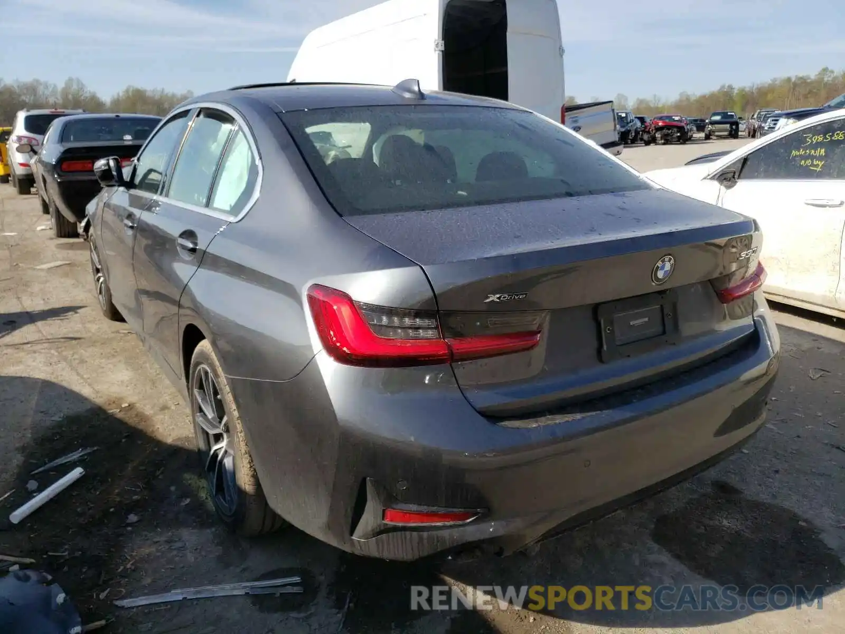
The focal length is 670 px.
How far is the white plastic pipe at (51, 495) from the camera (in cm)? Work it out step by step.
Endpoints: (9, 521), (83, 468)
Actual span ≈ 40.2 cm
Apparent span = √((83 − 9)² + (521 − 468)²) = 91 px
Distance = focal length × actual span ÷ apparent span = 670 × 40.2 ÷ 91 = 296.0 cm
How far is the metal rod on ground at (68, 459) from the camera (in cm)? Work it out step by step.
Endpoints: (32, 474), (96, 447)
Actual span ≈ 34.8 cm
Apparent span = √((96 − 32)² + (474 − 447)²) = 69 px
Distance = focal length × actual span ÷ apparent span = 670 × 34.8 ÷ 69 = 337.9 cm
